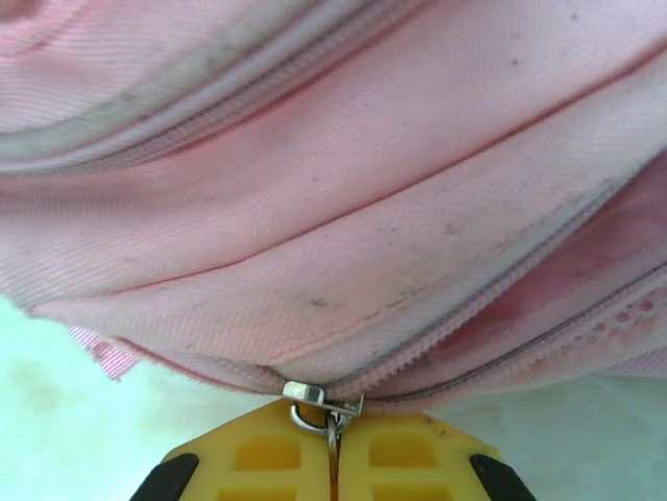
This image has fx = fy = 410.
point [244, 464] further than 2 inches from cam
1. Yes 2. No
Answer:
1
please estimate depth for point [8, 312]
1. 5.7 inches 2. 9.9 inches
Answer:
1
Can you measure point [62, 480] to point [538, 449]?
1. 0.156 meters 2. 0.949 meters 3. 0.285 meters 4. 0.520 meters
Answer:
1
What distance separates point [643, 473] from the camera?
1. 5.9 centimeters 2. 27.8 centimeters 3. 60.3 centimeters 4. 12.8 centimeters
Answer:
4
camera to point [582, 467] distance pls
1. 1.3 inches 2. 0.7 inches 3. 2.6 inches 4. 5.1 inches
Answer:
4
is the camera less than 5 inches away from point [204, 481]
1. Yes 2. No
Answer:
1
